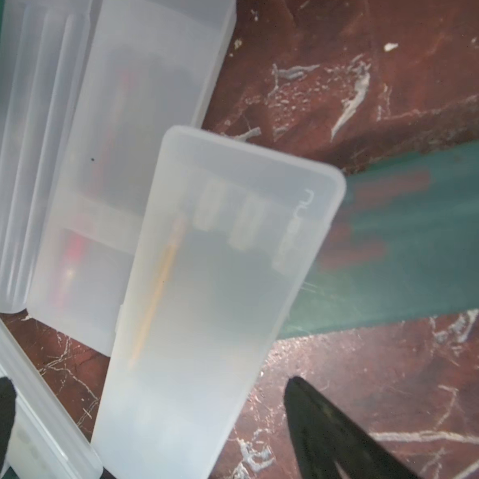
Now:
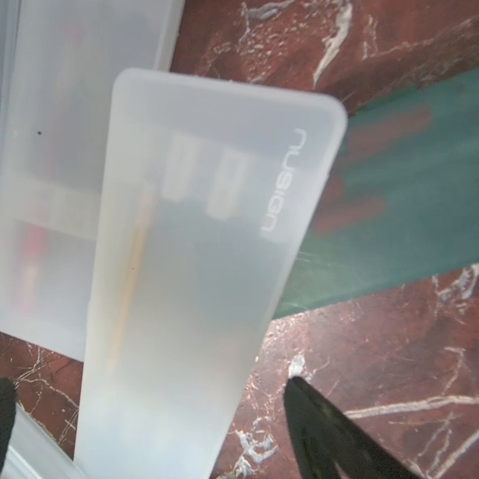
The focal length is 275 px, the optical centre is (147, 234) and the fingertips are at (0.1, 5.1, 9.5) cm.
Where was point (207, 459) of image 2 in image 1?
[208, 460]
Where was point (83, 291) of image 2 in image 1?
[115, 295]
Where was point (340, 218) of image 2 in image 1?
[345, 258]
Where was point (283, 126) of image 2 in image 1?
[295, 184]
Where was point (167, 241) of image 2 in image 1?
[194, 262]
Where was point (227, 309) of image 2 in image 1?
[239, 325]
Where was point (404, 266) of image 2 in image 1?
[401, 305]
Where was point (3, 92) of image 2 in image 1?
[64, 121]
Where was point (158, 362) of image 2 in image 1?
[175, 365]
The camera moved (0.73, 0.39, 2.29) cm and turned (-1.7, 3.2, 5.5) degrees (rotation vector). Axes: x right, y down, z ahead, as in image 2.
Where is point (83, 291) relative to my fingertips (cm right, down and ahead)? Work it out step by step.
Match in image 1: (115, 295)
Lens distortion: small
Without the rotation = (115, 295) rotated by (1.7, -3.2, -5.5) degrees = (105, 290)
Disparity in x = 105 - 83 = 22 px
Pixels from centre = 105 - 147 = -42 px
Depth = (focal length * move right - pixels from centre * move ahead) / disparity = (275 * 0.73 - (-42) * 2.29) / 22 = (200.75 - (-96.18)) / 22 = 296.93 / 22 = 13.5 cm
Right of the camera ≈ -3.1 cm
Down from the camera ≈ 2.6 cm
Offset = (right, down, depth) - fingertips = (-3.1, 2.6, 13.5) - (0.1, 5.1, 9.5) = (-3.2, -2.5, 4.0) cm
If I closed now, would that point be between the fingertips? no
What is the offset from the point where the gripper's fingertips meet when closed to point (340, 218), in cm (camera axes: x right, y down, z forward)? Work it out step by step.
Match in image 1: (345, 258)
Lens distortion: small
Without the rotation = (345, 258) rotated by (1.7, -3.2, -5.5) degrees = (323, 231)
Disparity in x = 323 - 340 = -17 px
Pixels from centre = 323 - 147 = 176 px
Depth = (focal length * move right - pixels from centre * move ahead) / disparity = (275 * 0.73 - 176 * 2.29) / (-17) = (200.75 - 403.04) / (-17) = -202.29 / (-17) = 11.9 cm
Right of the camera = (x - centre x) * depth / focal length = (340 - 147) * 11.9 / 275 = 8.4 cm
Down from the camera = (y - centre y) * depth / focal length = (218 - 234) * 11.9 / 275 = -0.7 cm
Offset = (right, down, depth) - fingertips = (8.4, -0.7, 11.9) - (0.1, 5.1, 9.5) = (8.3, -5.8, 2.4) cm
If I closed now, would that point be between the fingertips? no
